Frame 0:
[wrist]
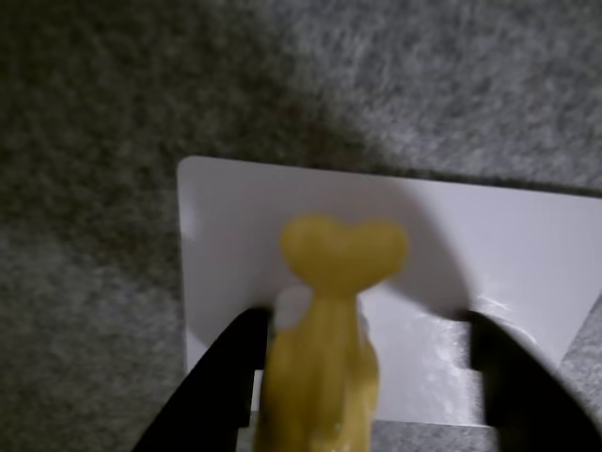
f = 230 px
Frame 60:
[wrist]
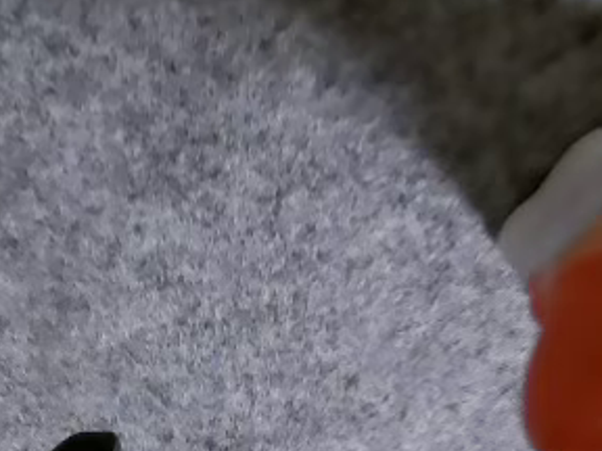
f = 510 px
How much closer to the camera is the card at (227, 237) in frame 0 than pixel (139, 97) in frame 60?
0.033 meters

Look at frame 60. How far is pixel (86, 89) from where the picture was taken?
0.126 meters

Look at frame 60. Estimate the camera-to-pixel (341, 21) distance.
0.136 meters

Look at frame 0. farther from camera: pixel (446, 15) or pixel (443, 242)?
pixel (443, 242)

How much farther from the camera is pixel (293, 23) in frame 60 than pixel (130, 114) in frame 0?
0.051 meters

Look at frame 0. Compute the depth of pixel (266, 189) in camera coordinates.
0.090 meters

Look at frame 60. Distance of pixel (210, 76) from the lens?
0.132 meters

